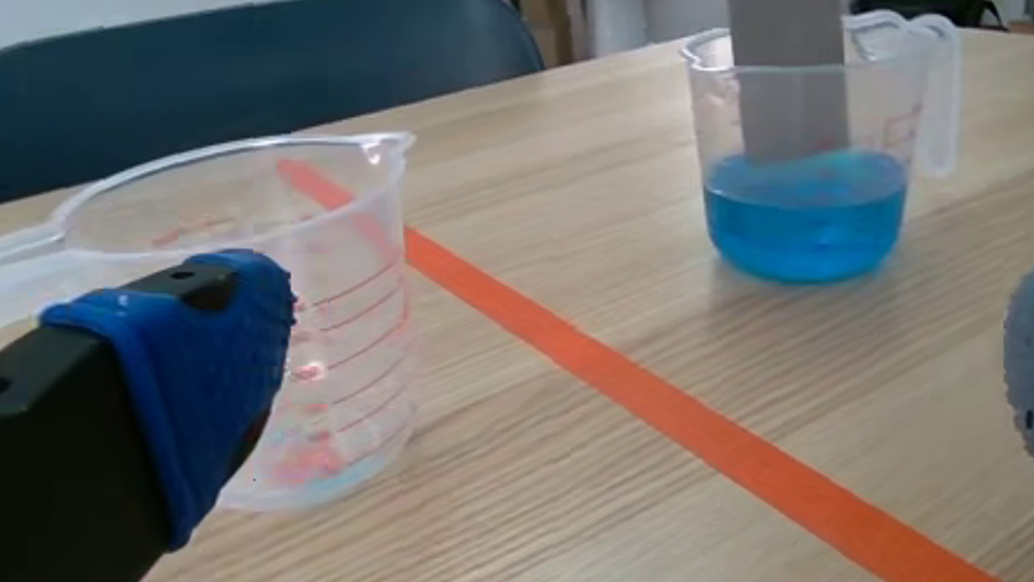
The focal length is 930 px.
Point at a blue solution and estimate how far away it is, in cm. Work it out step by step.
Location: (817, 219)
Edge pixels: (706, 215), (901, 215)
Span in pixels = 901 - 706 = 195 px
Actual span ≈ 7.3 cm
Depth = focal length · actual span / span in pixels = 930 · 7.3 / 195 = 34.8 cm
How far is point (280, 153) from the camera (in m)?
0.285
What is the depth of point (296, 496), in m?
0.258
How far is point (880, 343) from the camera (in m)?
0.313
